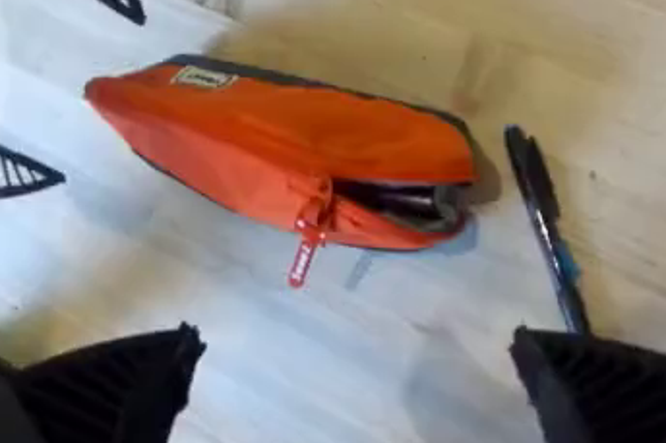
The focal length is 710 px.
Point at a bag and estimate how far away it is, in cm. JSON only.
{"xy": [283, 142], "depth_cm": 35.1}
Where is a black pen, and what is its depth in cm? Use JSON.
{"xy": [544, 229], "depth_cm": 39.2}
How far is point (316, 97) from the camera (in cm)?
38.3
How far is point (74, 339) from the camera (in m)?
0.506
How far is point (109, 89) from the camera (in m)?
0.407
